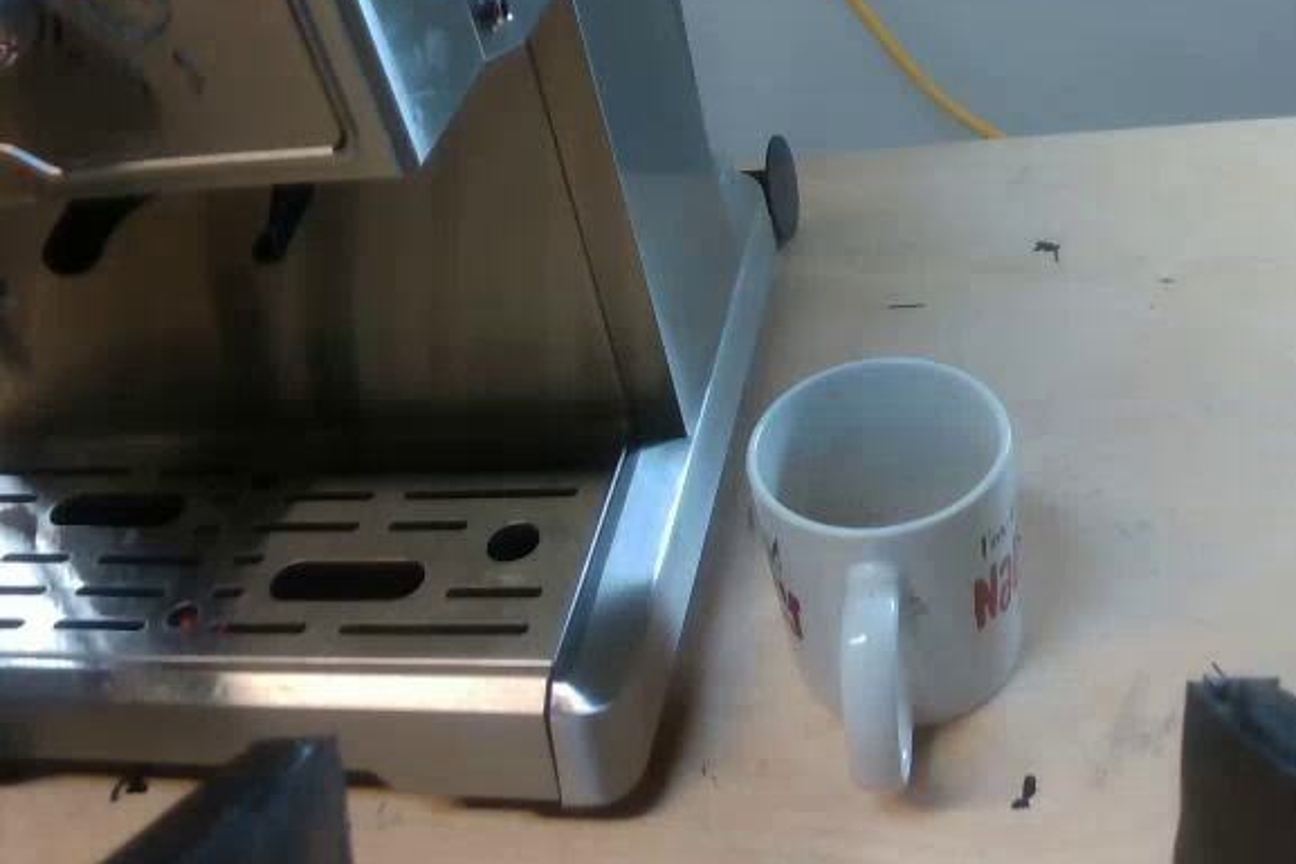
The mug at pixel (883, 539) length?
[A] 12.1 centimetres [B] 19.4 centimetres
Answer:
[A] 12.1 centimetres
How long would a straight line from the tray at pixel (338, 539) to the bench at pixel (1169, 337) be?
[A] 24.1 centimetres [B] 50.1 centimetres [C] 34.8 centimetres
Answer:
[C] 34.8 centimetres
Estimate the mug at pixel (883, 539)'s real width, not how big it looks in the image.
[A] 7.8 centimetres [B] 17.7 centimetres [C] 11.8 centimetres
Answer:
[A] 7.8 centimetres
